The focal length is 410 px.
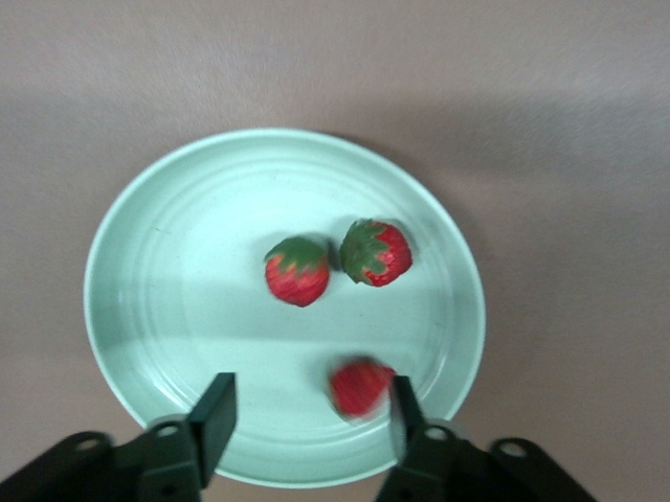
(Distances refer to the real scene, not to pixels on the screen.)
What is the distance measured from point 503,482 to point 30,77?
250 millimetres

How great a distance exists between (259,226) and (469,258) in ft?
0.34

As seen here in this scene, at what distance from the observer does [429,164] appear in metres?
0.20

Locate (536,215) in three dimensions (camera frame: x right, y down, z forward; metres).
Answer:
(0.100, -0.020, 0.203)

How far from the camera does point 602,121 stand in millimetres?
188

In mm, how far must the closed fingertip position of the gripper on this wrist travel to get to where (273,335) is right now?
68

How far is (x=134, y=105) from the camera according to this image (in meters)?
0.19

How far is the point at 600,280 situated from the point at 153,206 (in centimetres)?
23.1

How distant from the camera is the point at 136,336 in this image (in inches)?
8.59

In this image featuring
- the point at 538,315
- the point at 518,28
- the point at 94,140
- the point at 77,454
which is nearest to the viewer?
the point at 77,454

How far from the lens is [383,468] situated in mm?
225

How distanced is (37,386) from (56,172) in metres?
0.14

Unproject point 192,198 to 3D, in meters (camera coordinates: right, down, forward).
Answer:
(-0.071, -0.028, 0.197)

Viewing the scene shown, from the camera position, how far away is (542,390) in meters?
0.24

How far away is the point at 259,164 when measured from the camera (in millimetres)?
189

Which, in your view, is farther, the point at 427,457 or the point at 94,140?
the point at 94,140

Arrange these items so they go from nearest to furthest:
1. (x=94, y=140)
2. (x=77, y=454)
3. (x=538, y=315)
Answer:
(x=77, y=454) → (x=94, y=140) → (x=538, y=315)

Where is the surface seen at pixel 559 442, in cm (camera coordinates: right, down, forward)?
(13.7, 11.6, 24.8)

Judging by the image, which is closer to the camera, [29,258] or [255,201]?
[255,201]

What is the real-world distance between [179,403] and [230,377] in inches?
3.99

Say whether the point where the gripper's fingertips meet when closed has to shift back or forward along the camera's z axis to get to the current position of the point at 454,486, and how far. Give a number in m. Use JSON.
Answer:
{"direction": "back", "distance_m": 0.061}

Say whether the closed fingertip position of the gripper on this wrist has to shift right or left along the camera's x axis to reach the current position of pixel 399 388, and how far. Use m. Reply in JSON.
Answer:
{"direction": "right", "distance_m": 0.032}

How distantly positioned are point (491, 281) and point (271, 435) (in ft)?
0.51

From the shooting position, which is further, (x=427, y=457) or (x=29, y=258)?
(x=29, y=258)

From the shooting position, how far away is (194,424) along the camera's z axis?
0.12 m

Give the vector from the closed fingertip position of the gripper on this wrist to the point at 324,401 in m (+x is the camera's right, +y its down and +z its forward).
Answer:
(0.002, 0.022, 0.071)

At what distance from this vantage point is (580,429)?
244mm
